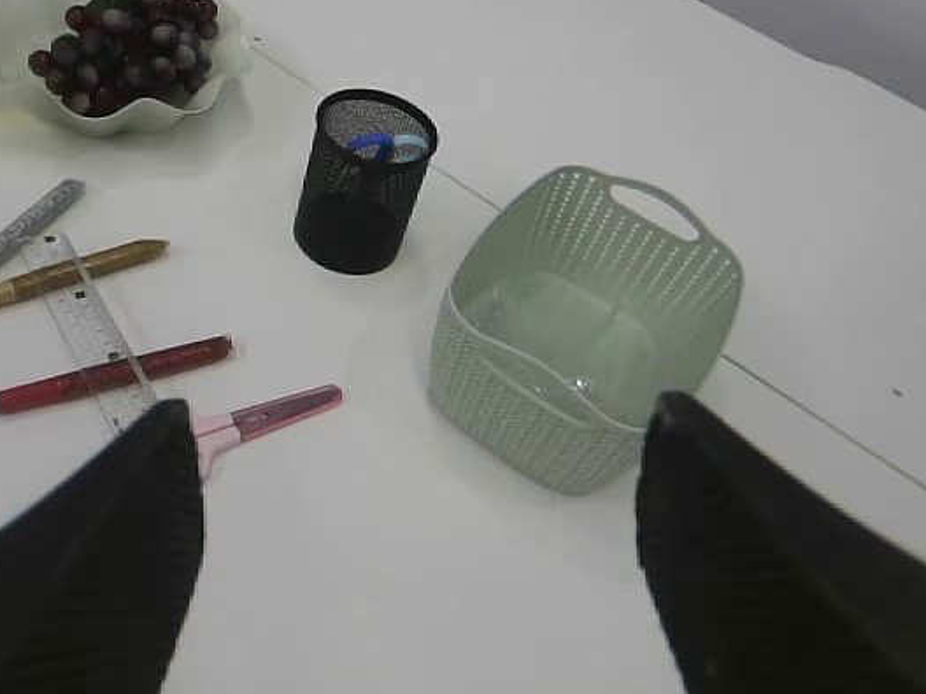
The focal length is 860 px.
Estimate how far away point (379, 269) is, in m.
0.614
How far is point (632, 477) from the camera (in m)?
0.541
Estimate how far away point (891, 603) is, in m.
0.071
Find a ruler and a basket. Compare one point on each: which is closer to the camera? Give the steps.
Ruler: at (90, 330), depth ≈ 49.6 cm
Basket: at (581, 312), depth ≈ 63.6 cm
Depths: 49.6 < 63.6
Answer: ruler
